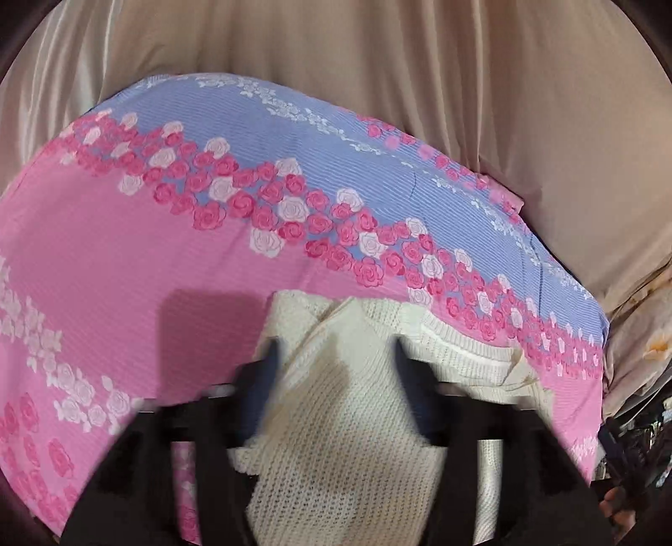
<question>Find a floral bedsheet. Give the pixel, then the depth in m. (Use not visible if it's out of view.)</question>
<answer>(x=126, y=261), 0.190 m</answer>
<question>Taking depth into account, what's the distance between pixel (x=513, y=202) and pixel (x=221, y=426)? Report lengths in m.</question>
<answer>They're about 0.637 m apart.</answer>
